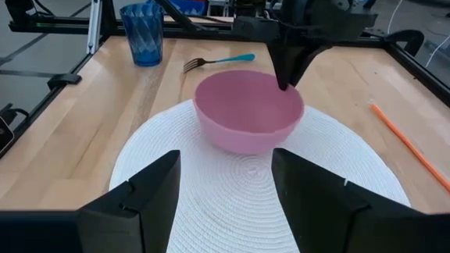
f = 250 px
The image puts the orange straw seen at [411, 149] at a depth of 14.6 in.
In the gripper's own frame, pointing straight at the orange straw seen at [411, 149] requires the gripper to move down.
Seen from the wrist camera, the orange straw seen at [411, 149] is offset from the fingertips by 11.9 in right.
